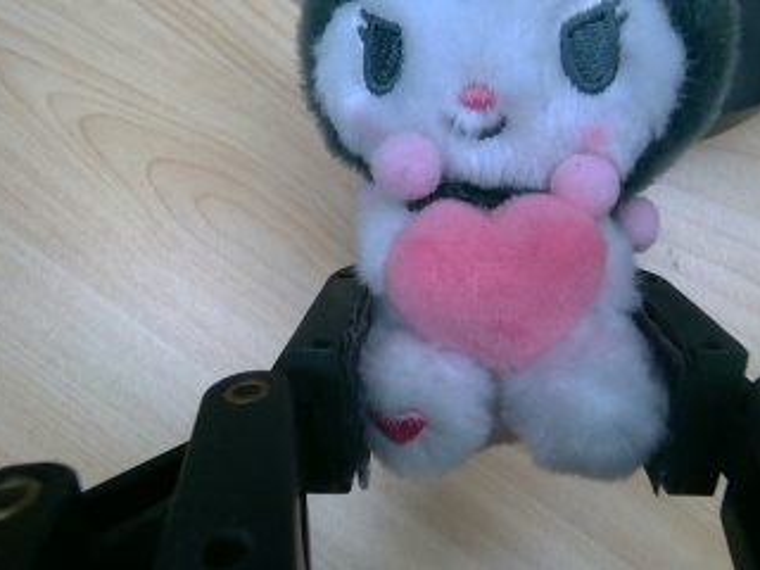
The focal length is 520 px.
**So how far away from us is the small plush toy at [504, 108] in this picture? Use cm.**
Approximately 6.3cm.

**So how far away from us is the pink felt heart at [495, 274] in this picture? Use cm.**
Approximately 5.9cm.

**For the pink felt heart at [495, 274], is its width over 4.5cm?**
no

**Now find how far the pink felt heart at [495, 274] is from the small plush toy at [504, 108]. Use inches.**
About 0.8in, straight-line.

